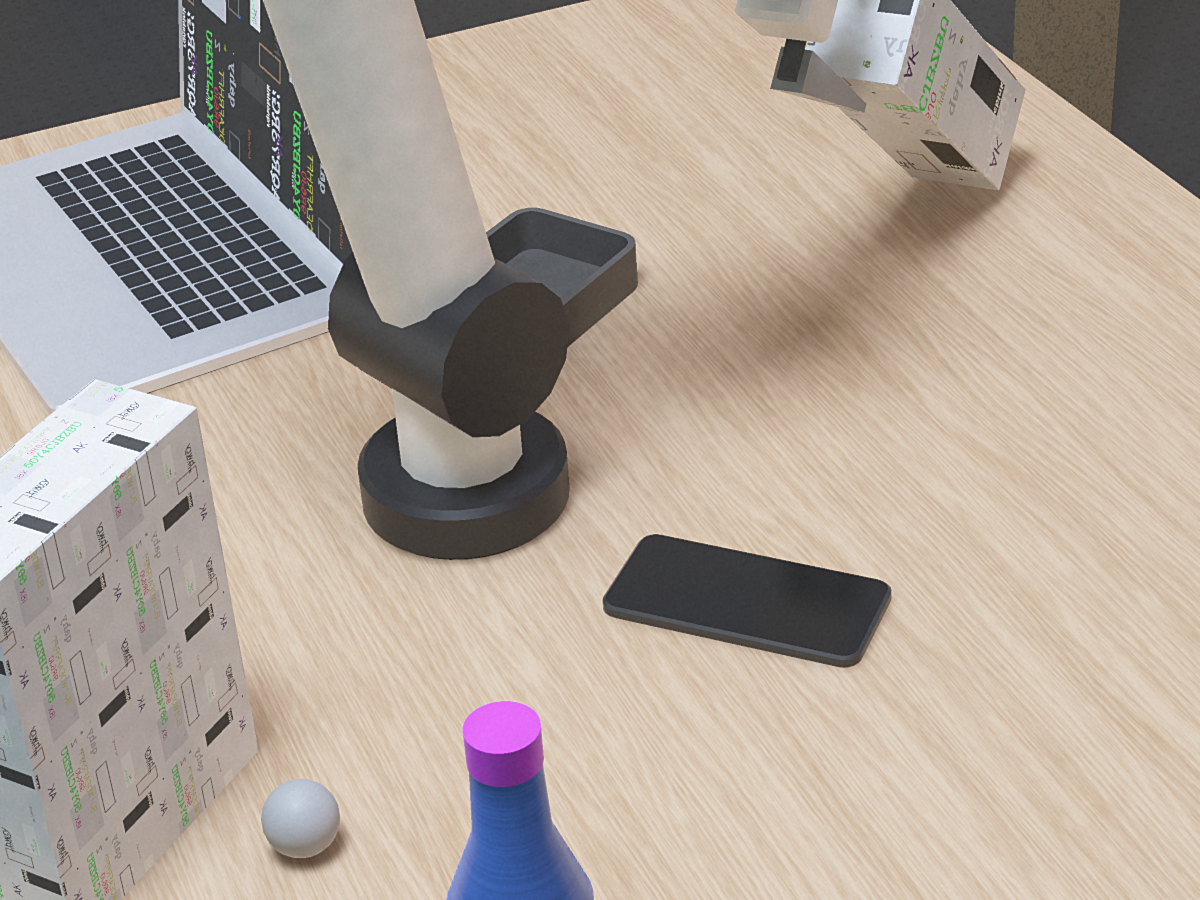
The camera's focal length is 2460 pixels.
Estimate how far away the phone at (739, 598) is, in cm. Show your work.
Actual size ≈ 14.9 cm
Endpoints: (618, 573), (877, 627)
Size in pixels = sqrt((877 - 618)^2 + (627 - 573)^2) = 265 px
Distance from the camera = focal length * actual size / size in pixels = 2460 * 14.9 / 265 = 138.3 cm
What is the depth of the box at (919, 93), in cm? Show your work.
Actual size ≈ 9.9 cm
Endpoints: (874, 141), (977, 32)
Size in pixels = sqrt((977 - 874)^2 + (141 - 32)^2) = 150 px
Distance from the camera = focal length * actual size / size in pixels = 2460 * 9.9 / 150 = 162.4 cm
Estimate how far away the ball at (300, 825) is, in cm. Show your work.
Actual size ≈ 3.8 cm
Endpoints: (300, 779), (300, 857)
Size in pixels = 857 - 779 = 78 px
Distance from the camera = focal length * actual size / size in pixels = 2460 * 3.8 / 78 = 119.8 cm
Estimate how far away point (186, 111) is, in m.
1.847
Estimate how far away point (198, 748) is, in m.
1.228
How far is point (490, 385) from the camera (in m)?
1.350
